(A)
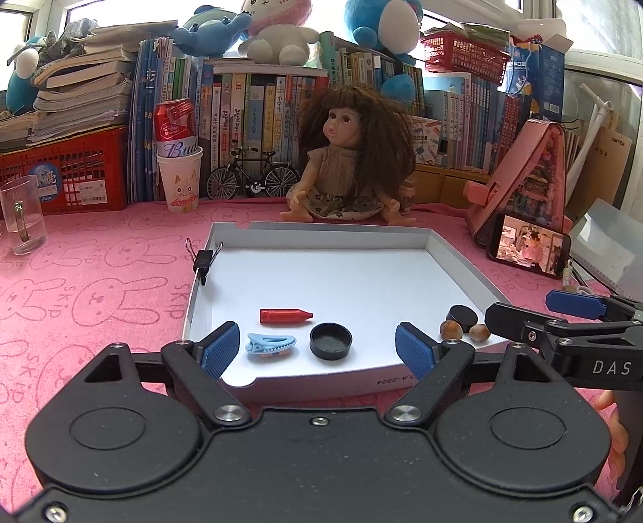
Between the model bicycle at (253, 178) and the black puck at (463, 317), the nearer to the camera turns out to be the black puck.
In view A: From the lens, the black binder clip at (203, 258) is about 273 millimetres away.
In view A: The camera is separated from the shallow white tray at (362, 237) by 398 millimetres.
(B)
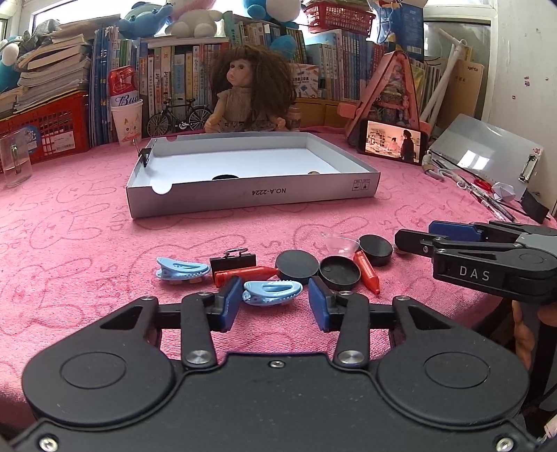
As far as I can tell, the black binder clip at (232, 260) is 182 millimetres from the camera.
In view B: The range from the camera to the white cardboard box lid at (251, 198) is 275 millimetres.
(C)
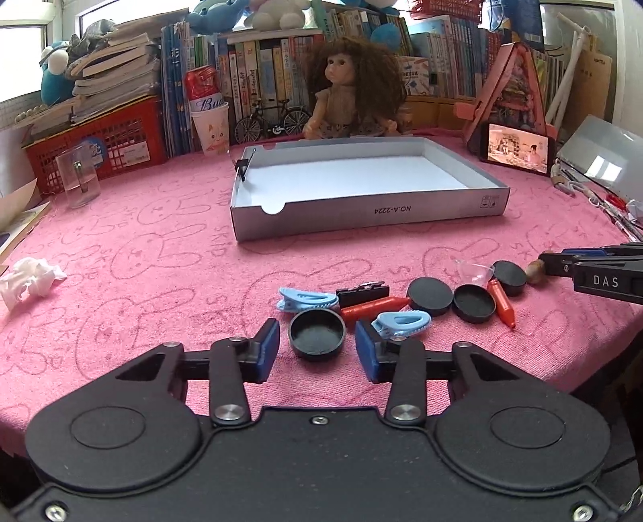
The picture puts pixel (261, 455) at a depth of 47 millimetres.
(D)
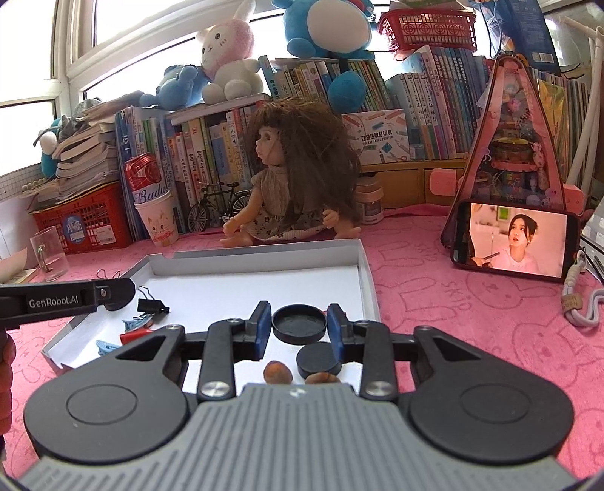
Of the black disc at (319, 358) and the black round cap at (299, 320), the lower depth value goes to the black round cap.
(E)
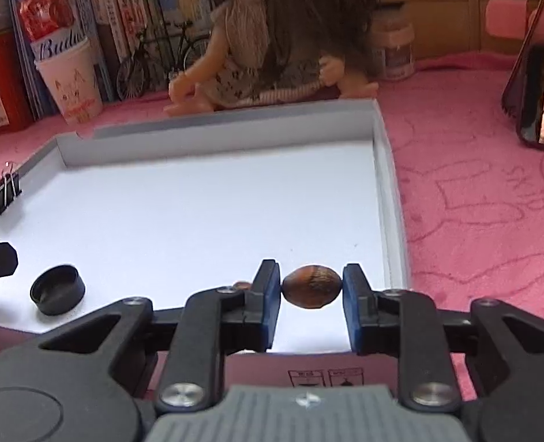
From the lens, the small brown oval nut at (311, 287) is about 143 millimetres away.
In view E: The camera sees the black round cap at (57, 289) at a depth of 228 millimetres.
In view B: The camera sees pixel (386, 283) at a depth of 194 millimetres.
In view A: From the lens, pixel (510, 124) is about 602 millimetres away.
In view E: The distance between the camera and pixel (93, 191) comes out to 341 millimetres.
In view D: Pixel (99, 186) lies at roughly 497 millimetres from the camera.
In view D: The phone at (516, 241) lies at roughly 250 millimetres from the camera.
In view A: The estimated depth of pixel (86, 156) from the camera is 391 millimetres.
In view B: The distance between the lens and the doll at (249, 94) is 528 millimetres.
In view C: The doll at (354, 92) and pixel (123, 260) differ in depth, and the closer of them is pixel (123, 260).
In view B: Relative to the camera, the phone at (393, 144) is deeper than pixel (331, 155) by 86 millimetres.
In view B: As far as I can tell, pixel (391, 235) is 258 millimetres from the camera.
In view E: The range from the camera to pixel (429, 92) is 394 millimetres.
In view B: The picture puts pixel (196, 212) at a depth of 263 millimetres.
